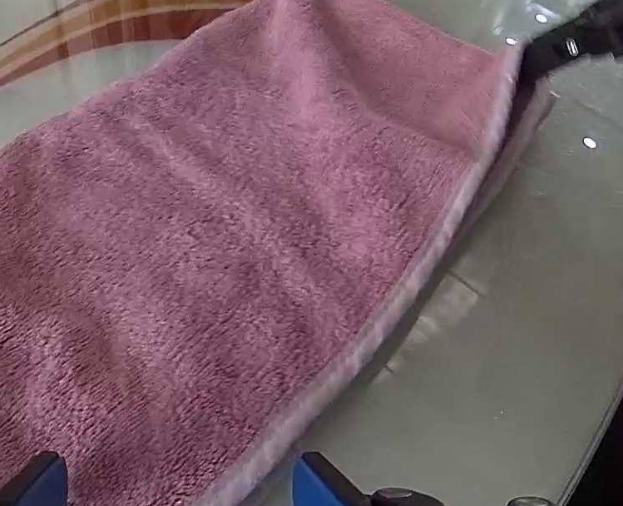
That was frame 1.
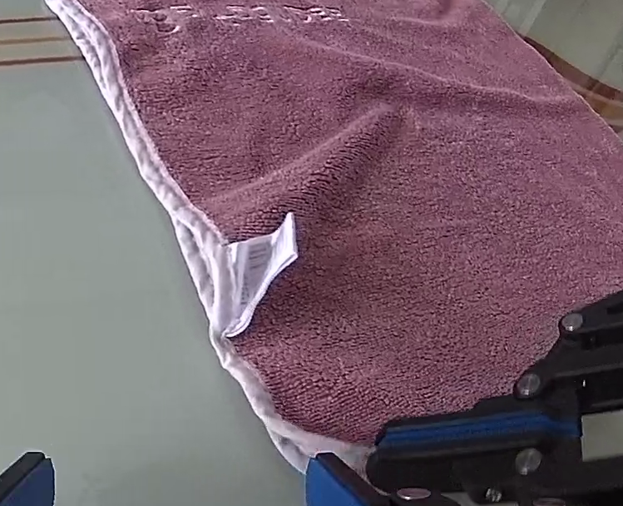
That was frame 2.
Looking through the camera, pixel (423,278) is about 0.27m away.
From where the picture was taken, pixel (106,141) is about 0.26m away.
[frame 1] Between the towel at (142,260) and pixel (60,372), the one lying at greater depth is the towel at (142,260).
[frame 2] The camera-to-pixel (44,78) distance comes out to 0.28m.
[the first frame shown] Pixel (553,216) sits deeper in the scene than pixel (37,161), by 0.05m.
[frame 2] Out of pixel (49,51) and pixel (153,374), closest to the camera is pixel (153,374).
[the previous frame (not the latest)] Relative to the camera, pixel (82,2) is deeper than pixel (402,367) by 0.16m.
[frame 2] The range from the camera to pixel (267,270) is 0.20m.
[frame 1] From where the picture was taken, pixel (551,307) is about 0.26m away.
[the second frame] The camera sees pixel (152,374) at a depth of 0.20m.
